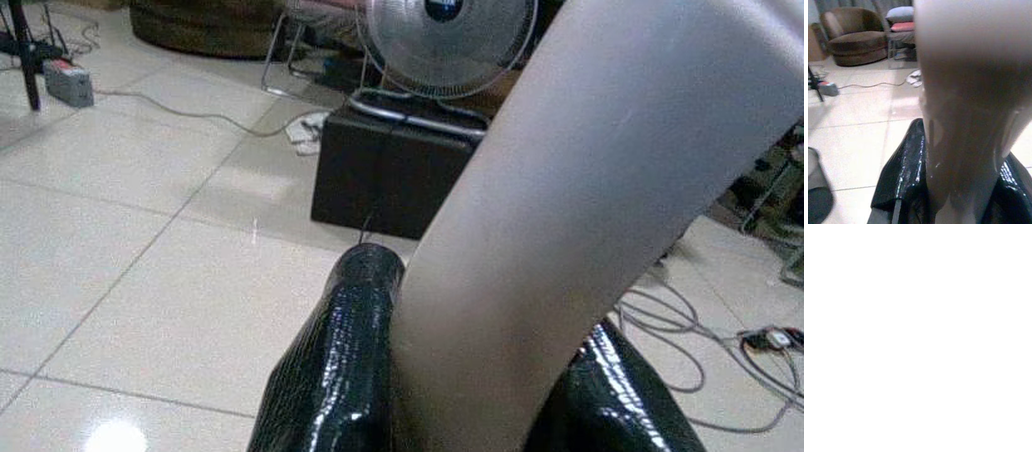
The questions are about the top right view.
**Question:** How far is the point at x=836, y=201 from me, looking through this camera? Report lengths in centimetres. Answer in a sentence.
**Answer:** The point at x=836, y=201 appears at a camera distance of 82.0 centimetres.

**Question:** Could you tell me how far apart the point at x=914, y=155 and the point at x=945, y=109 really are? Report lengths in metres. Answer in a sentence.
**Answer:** In the real scene, the point at x=914, y=155 and the point at x=945, y=109 are separated by 0.018 metres, point to point.

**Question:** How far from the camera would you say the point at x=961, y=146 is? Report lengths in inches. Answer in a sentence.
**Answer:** The z-distance from the camera to the point at x=961, y=146 is 2.5 inches.

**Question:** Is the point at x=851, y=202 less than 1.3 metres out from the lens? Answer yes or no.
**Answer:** yes

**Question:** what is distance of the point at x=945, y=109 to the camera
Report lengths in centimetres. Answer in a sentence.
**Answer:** The camera is separated from the point at x=945, y=109 by 6.0 centimetres.

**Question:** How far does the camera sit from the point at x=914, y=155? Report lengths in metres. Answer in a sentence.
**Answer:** The point at x=914, y=155 lies at roughly 0.062 metres from the camera.

